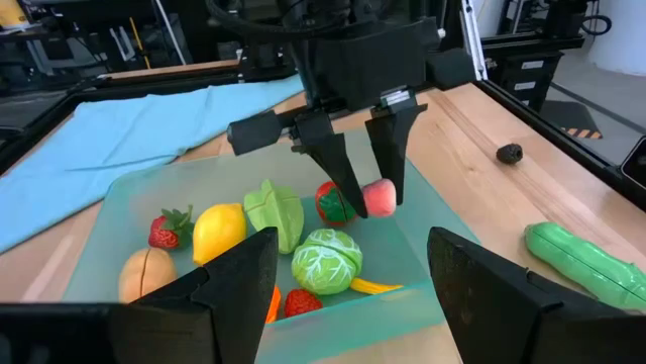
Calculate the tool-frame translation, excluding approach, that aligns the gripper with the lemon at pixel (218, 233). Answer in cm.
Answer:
Left by 10.0 centimetres / down by 7.4 centimetres.
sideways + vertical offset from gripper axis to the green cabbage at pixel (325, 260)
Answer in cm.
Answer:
Left by 1.1 centimetres / down by 7.3 centimetres.
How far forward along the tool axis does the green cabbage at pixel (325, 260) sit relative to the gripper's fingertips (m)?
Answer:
0.103 metres.
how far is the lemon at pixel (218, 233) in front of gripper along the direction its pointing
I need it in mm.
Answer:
145 millimetres.
